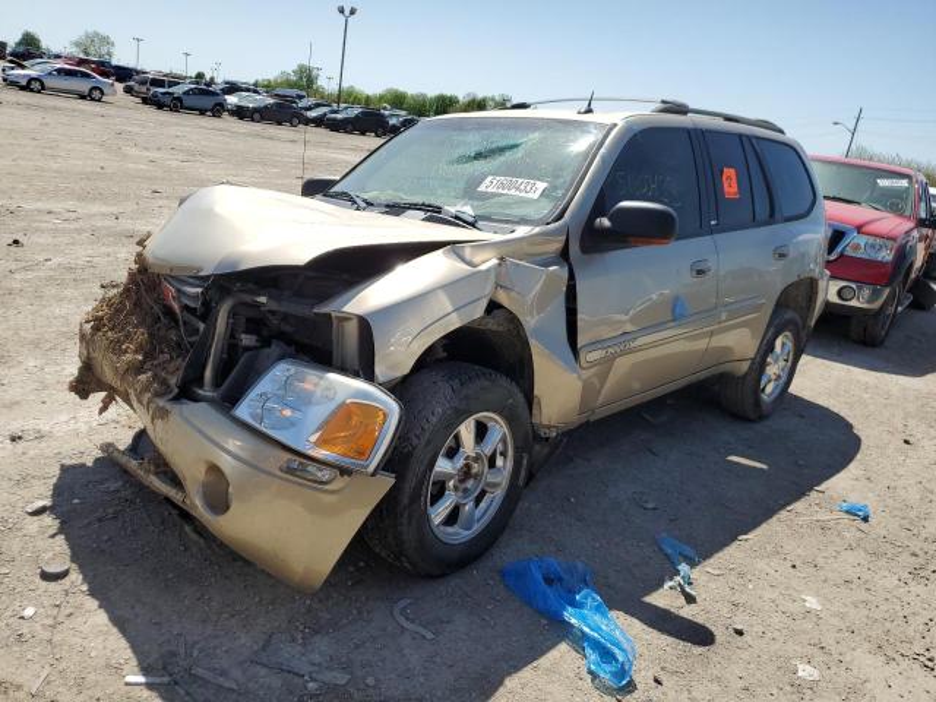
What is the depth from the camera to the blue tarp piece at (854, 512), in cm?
423.4
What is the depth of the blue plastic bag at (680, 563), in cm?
353.5
